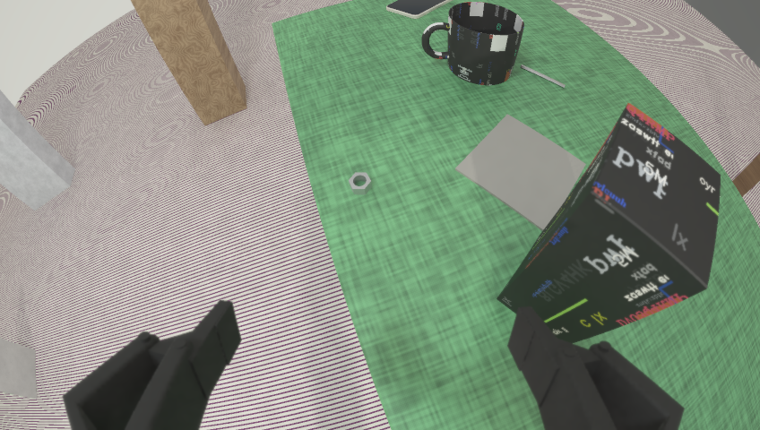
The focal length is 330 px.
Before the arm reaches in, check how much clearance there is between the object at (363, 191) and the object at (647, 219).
0.154 m
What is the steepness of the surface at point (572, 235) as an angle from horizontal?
90°
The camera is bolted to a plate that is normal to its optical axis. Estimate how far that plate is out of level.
29°
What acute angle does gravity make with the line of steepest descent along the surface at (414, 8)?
90°
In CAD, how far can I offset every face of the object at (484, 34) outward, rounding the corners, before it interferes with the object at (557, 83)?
0.015 m
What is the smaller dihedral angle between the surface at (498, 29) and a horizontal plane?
88°
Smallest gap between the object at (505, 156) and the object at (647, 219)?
0.004 m
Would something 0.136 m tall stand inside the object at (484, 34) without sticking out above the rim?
nope
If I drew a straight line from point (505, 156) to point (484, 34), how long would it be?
0.142 m
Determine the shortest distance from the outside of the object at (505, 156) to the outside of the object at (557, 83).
0.107 m
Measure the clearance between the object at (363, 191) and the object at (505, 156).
0.085 m
